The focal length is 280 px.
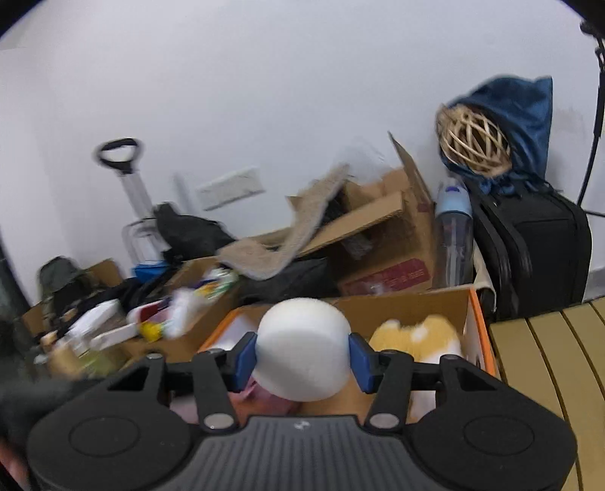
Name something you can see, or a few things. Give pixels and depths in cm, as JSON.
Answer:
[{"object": "round white foam sponge", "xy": [303, 349], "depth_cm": 12.9}]

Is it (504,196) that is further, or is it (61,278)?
(61,278)

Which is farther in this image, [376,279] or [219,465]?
[376,279]

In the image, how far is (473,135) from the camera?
0.525m

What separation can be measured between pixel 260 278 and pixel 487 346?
1.203 ft

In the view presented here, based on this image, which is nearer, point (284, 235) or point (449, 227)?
point (449, 227)

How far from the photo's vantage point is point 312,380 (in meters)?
0.135

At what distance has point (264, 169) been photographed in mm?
869

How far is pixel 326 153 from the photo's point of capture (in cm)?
79.6

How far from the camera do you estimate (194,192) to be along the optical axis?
3.175 ft

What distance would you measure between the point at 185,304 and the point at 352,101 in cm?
69.6

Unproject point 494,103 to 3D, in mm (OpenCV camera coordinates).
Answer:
(456, -406, 463)

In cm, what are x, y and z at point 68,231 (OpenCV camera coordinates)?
(-143.1, -25.4, 125.4)

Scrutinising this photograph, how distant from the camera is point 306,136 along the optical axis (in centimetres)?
78.3

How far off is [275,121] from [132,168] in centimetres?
47.7

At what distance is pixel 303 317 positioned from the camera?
0.436 ft

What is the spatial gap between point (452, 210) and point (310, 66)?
605mm

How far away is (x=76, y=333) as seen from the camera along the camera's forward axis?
17.40 inches
